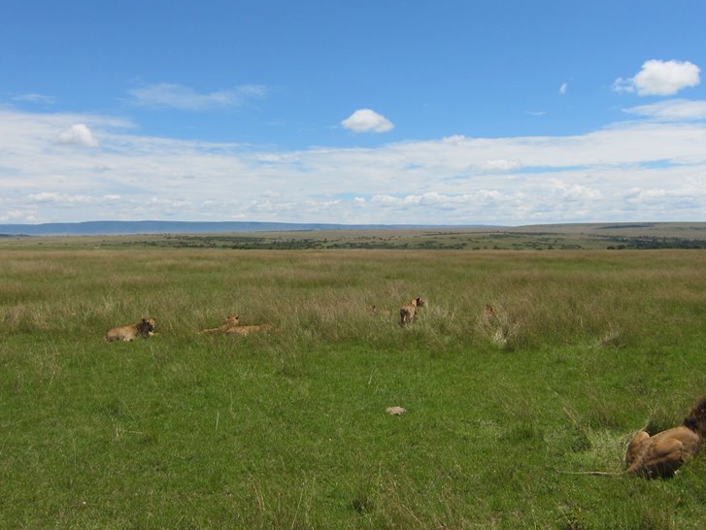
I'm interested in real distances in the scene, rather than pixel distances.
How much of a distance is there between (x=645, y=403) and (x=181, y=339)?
1038 centimetres

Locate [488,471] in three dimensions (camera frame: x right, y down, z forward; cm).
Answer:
(158, 239, 582)

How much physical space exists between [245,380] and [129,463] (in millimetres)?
3551

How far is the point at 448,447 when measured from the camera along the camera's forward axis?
659 centimetres

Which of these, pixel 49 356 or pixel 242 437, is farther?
pixel 49 356

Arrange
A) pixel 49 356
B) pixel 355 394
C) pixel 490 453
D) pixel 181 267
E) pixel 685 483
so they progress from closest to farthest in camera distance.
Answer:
pixel 685 483 → pixel 490 453 → pixel 355 394 → pixel 49 356 → pixel 181 267

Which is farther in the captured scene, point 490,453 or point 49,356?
point 49,356

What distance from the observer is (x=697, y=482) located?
5265 mm

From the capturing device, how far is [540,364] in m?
10.6

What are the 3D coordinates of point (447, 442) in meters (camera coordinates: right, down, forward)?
(1.27, 2.38, 6.78)

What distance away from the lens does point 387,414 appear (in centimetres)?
793

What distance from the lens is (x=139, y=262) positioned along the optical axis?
3515cm

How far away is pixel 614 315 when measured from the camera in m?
13.9

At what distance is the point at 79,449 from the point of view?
22.0 ft

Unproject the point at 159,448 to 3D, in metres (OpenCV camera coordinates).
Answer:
(-2.47, 2.37, 6.70)

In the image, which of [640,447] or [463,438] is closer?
[640,447]

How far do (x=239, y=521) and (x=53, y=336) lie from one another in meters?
11.1

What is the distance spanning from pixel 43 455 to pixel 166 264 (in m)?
28.6

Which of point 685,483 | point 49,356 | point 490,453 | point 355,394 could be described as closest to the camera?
point 685,483

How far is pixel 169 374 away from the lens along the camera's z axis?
33.2 ft

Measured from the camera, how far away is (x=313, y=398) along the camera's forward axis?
8.70 meters

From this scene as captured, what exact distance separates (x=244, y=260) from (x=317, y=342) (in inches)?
1038

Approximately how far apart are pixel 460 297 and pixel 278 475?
41.7 feet
